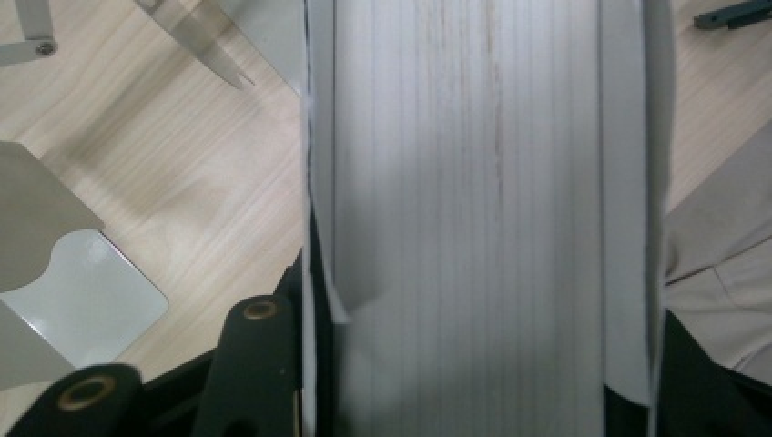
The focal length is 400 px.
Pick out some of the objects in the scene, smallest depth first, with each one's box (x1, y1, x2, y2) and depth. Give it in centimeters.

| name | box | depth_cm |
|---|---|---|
| metal knife blade | [135, 0, 251, 89] | 26.9 |
| gray cloth | [665, 124, 772, 384] | 36.5 |

